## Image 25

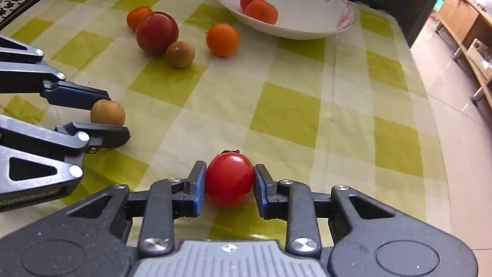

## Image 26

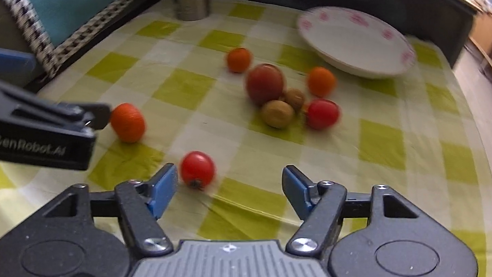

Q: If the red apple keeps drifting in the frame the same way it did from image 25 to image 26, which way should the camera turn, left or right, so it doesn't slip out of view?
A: Right
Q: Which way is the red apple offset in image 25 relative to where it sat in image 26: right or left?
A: Left
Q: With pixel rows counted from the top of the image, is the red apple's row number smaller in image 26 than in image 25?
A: No
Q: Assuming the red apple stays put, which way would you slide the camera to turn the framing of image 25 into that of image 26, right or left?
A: Left
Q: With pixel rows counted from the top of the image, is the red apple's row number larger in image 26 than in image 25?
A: Yes
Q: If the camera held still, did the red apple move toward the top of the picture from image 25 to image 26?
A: No
